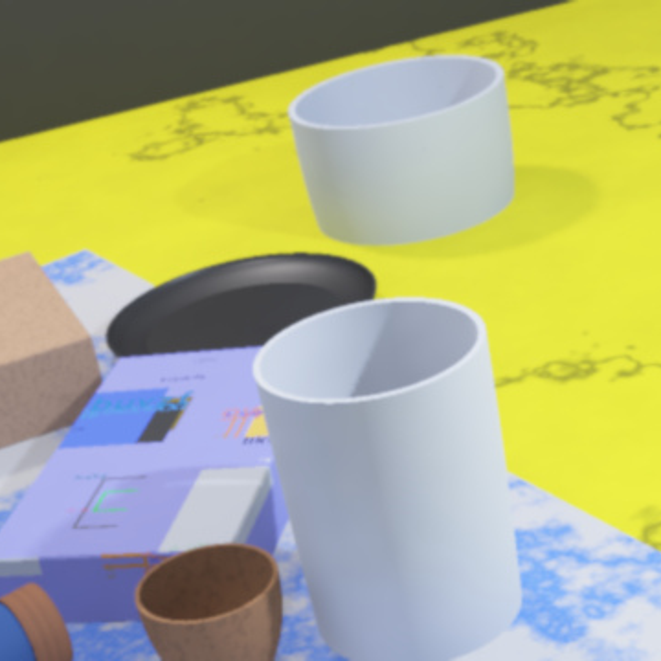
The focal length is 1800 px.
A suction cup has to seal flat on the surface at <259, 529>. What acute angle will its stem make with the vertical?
~90°.
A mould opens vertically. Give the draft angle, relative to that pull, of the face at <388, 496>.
~1°.
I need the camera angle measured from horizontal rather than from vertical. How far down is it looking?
~23°.
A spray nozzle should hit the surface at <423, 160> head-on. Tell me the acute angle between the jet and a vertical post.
~89°.
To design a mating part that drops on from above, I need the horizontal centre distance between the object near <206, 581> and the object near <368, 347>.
~6.8 cm.
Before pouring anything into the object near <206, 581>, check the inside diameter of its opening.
~4.5 cm.
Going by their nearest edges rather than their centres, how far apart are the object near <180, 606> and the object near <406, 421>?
~0.8 cm.
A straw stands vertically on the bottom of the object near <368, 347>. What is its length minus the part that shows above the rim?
~9.1 cm.
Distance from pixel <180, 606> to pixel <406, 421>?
~11.7 cm.
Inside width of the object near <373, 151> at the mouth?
~10.7 cm.
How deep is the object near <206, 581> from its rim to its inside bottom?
~3.1 cm.
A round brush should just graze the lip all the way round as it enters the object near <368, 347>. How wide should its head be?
~7.0 cm.
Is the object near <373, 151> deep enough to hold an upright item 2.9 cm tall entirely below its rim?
Yep.
